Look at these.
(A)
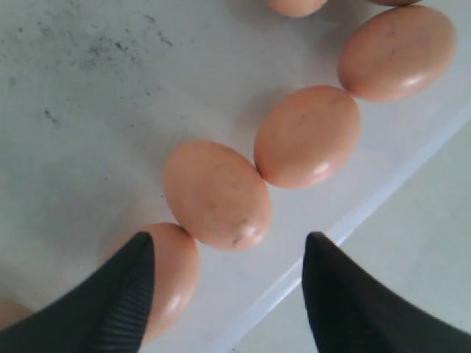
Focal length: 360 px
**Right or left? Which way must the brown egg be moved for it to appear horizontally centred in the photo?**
left

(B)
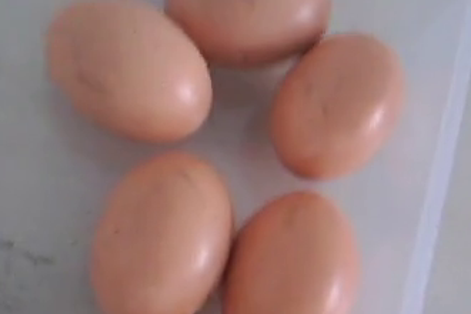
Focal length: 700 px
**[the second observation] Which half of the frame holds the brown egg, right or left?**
left

